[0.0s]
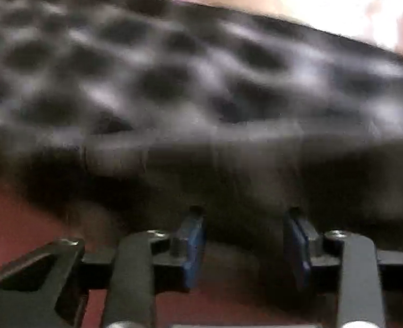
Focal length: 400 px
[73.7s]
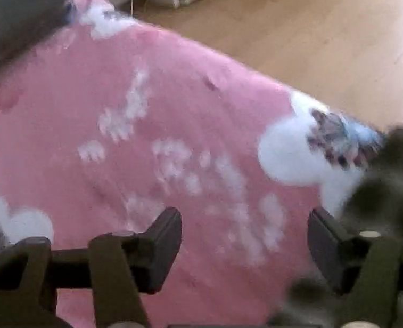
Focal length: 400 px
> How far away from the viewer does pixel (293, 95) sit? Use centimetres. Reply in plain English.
52.3 centimetres.
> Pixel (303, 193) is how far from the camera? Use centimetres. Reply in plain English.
Roughly 41.4 centimetres.
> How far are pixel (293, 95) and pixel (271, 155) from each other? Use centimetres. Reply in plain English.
Best guess: 11.4 centimetres.
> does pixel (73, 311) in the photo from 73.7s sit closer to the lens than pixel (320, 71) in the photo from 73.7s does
yes
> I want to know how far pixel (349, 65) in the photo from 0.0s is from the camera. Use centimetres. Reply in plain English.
Depth: 29.1 centimetres.
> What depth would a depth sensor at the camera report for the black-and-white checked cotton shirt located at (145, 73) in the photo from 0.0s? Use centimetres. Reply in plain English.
Roughly 29.9 centimetres.
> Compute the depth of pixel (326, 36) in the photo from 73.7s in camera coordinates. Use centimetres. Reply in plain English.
About 137.0 centimetres from the camera.
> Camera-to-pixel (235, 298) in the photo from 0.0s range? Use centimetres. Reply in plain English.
Close to 19.0 centimetres.
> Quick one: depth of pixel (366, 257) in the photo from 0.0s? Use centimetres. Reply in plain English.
8.8 centimetres, roughly.
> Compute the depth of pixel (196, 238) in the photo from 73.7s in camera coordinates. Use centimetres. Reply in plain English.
That's 42.5 centimetres.
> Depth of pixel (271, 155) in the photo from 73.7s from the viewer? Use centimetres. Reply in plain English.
45.8 centimetres.
